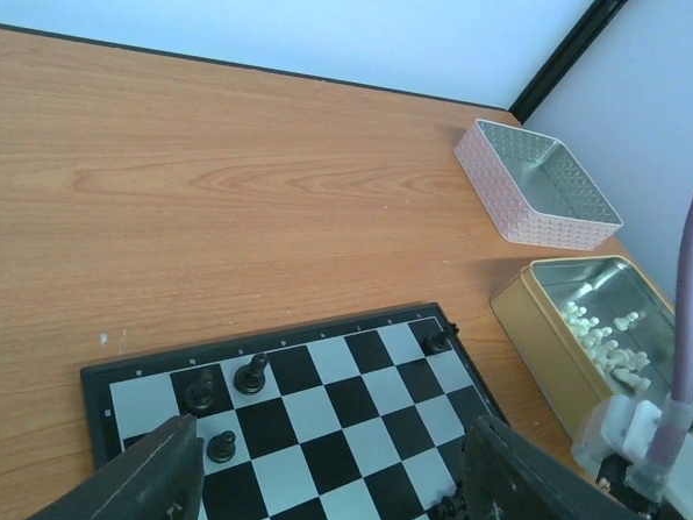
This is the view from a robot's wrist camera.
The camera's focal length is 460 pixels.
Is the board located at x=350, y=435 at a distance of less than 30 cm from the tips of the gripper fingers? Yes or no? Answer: yes
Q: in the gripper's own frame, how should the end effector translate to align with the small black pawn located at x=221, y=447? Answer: 6.2 cm left, 11.8 cm down
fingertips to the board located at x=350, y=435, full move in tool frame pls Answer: 1.2 cm right, 14.1 cm down, 15.2 cm forward
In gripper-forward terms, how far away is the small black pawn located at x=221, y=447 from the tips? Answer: around 11.7 cm
